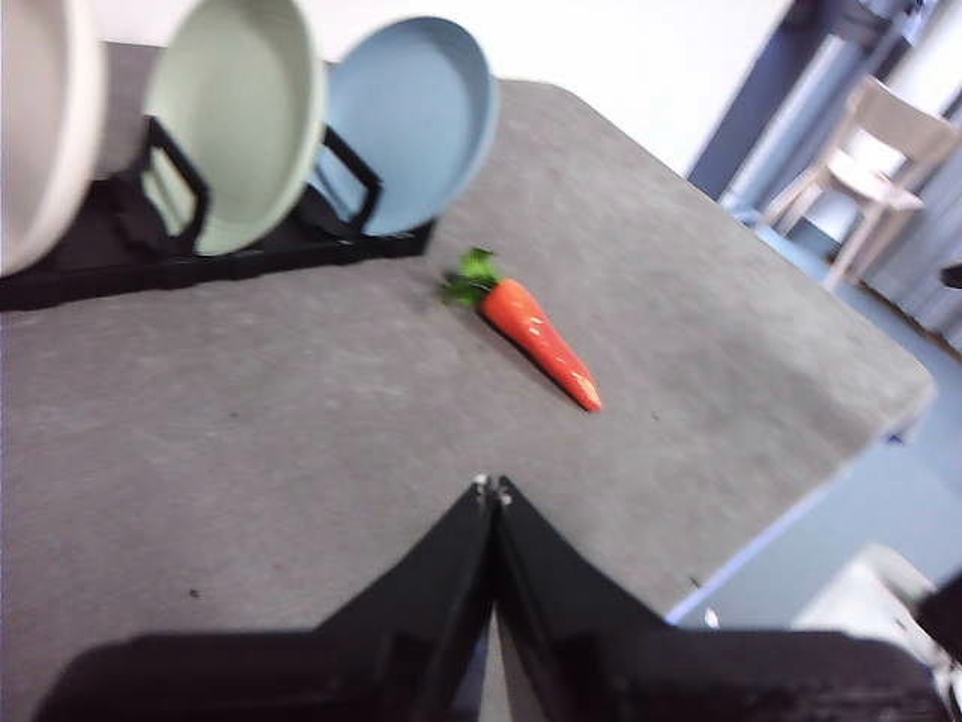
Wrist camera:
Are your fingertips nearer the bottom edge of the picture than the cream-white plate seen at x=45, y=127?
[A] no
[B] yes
[B] yes
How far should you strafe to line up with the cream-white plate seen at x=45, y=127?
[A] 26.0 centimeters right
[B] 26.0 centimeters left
[B] 26.0 centimeters left
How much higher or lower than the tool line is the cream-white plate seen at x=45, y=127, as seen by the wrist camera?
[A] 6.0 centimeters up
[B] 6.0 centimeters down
[A] 6.0 centimeters up
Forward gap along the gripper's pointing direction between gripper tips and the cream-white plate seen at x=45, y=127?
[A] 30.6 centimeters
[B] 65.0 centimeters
[A] 30.6 centimeters
